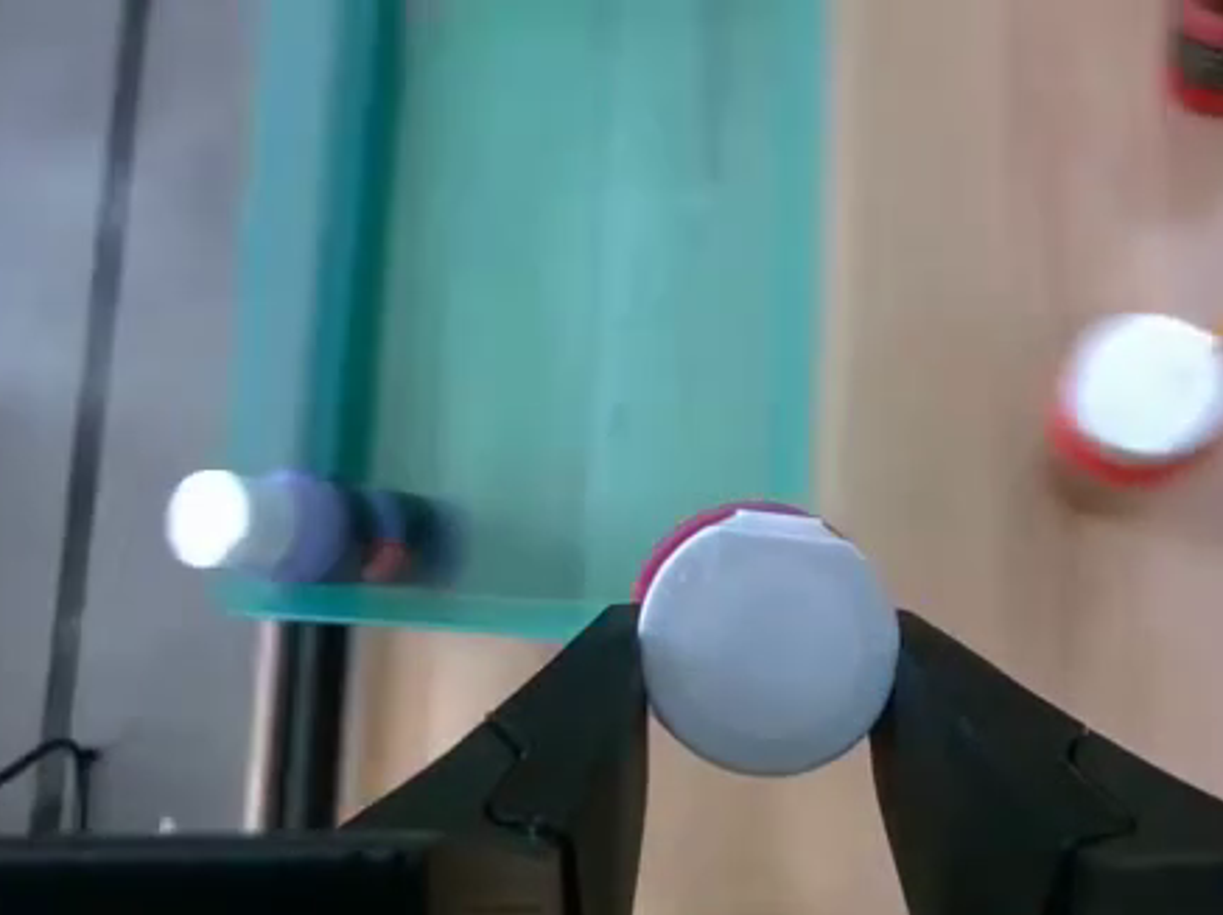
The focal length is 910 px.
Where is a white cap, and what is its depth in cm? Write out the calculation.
Pixel: (771, 619)
Endpoints: (768, 513), (768, 773)
Apparent size = 773 - 513 = 260 px
Physical size ≈ 2.6 cm
Depth = focal length · physical size / apparent size = 910 · 2.6 / 260 = 9.1 cm
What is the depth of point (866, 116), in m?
0.294
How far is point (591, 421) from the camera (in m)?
0.317
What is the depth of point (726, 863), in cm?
28.5
